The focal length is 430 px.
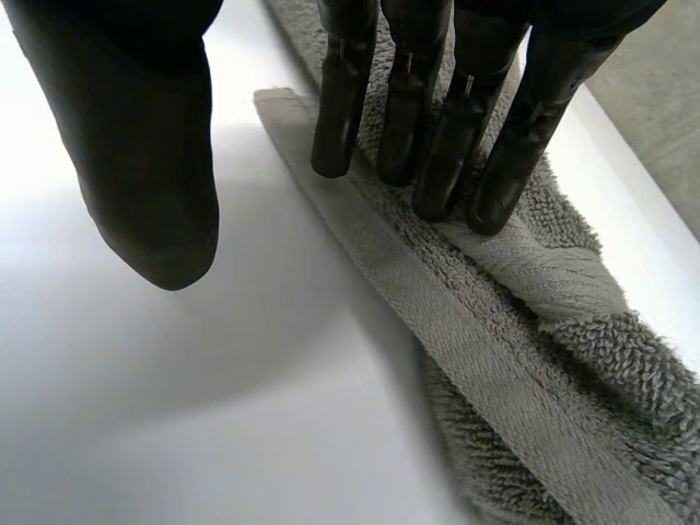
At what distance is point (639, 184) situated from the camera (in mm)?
545

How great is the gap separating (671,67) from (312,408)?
0.675m

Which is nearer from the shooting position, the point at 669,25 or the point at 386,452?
the point at 386,452

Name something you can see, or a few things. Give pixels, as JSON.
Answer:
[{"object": "towel", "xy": [525, 327]}, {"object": "flat hem", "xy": [439, 318]}]

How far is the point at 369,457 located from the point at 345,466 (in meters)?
0.011

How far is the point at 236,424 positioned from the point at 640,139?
670mm

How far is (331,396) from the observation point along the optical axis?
17.9 cm

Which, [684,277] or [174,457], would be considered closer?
[174,457]

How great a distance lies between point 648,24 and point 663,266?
1.205 feet

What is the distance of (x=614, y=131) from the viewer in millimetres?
605

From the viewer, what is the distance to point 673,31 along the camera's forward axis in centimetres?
56.7

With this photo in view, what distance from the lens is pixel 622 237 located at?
1.414 feet

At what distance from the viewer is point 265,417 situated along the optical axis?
0.539ft

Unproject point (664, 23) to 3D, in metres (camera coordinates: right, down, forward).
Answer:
(0.428, -0.317, 0.575)

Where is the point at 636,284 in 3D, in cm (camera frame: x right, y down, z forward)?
(26.8, 2.4, 39.5)

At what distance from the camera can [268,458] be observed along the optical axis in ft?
0.521

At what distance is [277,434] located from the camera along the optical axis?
16.3 cm

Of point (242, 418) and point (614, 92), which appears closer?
point (242, 418)
